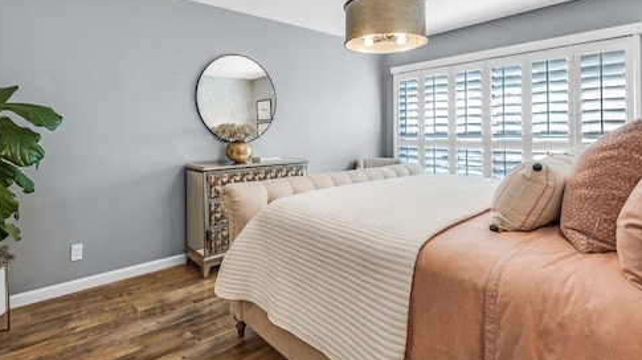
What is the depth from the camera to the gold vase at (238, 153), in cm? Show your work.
Edge pixels: (225, 152), (252, 152)
Physical size across the view: about 25.3 cm
Size in pixels = 252 - 225 = 27 px
Focal length: about 350 px
Distance = focal length * physical size / size in pixels = 350 * 25.3 / 27 = 328.0 cm
